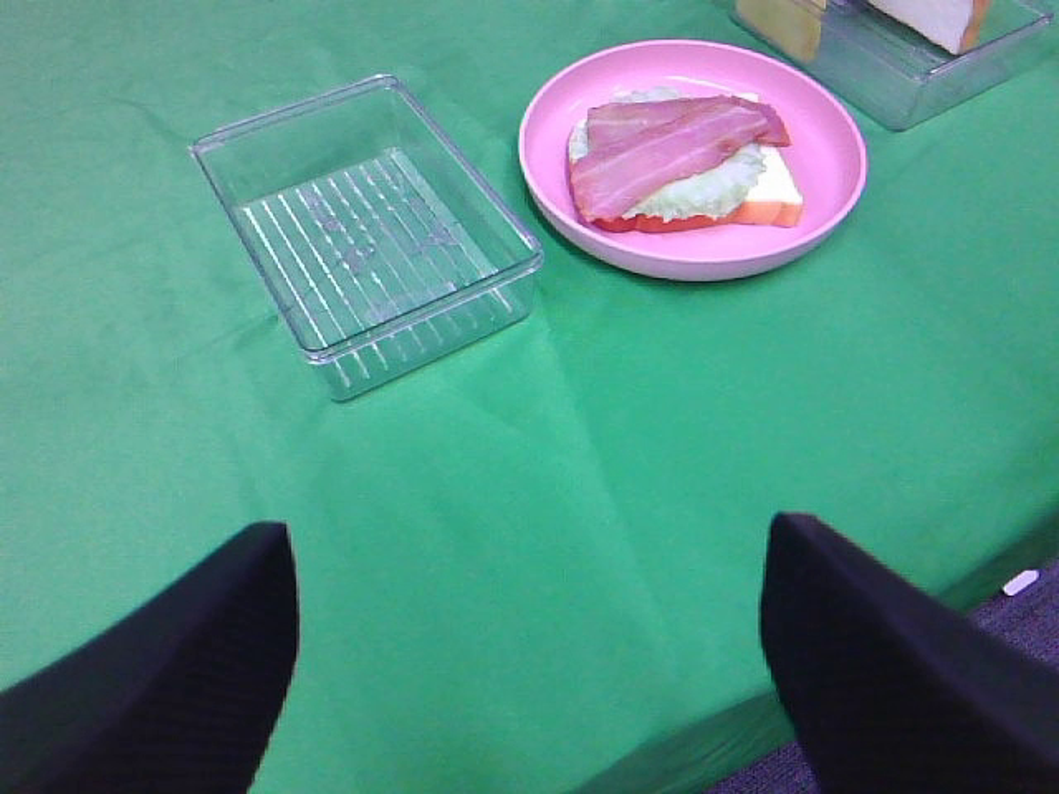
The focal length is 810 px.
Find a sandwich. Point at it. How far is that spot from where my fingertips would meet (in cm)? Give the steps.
Where the fingertips would meet: at (526, 575), depth ≈ 12.1 cm
Sandwich: at (664, 161), depth ≈ 49.1 cm
Ahead = object depth − fingertip depth = 49.1 − 12.1 = 37.0 cm
Right of the fingertips ≈ 8.3 cm
Down from the fingertips ≈ -15.1 cm
Distance = √(ahead² + right² + down²) = √(37.0² + 8.3² + (-15.1)²) = 40.8 cm
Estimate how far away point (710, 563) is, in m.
0.37
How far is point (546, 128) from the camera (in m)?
0.53
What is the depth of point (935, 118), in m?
0.56
